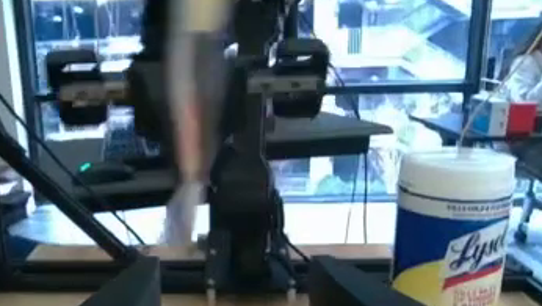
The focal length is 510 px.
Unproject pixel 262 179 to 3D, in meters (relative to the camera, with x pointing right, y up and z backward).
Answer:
(-0.013, -0.035, -0.654)

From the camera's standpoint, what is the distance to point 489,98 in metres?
2.32

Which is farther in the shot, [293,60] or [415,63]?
[415,63]

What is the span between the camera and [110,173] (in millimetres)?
1002

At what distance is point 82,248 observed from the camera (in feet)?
2.67

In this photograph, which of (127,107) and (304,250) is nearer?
(127,107)

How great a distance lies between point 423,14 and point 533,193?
132.9cm

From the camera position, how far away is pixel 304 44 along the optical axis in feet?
1.13

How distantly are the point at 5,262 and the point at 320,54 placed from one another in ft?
1.82

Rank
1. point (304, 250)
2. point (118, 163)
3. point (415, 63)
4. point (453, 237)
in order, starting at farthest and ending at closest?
point (415, 63) → point (118, 163) → point (304, 250) → point (453, 237)

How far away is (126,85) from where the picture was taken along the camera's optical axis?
329 millimetres

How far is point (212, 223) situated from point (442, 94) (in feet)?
10.69

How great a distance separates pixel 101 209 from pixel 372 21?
3007mm

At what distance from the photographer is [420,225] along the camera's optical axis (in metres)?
0.53

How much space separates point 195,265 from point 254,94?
1.458ft

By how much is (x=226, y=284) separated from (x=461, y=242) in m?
0.31

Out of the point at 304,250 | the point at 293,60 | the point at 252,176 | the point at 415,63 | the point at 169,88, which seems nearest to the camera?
the point at 169,88

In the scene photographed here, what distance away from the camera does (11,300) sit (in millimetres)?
640

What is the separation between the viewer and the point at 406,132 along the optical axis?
3.66 metres

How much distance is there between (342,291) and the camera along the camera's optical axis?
3.47 inches

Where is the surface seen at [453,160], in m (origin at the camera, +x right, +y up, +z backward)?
(0.174, -0.009, -0.526)

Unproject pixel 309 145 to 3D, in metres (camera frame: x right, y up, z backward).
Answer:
(0.076, 0.015, -1.102)

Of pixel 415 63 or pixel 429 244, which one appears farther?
pixel 415 63
